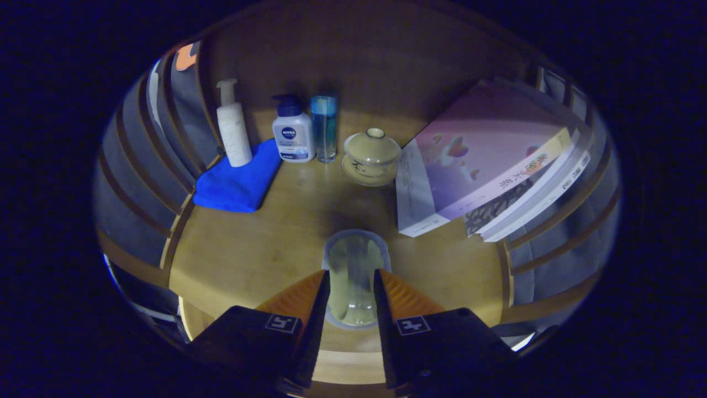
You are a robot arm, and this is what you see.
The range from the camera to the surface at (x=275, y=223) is 0.212 metres.
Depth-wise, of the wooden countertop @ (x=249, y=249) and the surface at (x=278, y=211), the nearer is the wooden countertop @ (x=249, y=249).
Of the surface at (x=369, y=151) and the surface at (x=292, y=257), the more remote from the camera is the surface at (x=369, y=151).
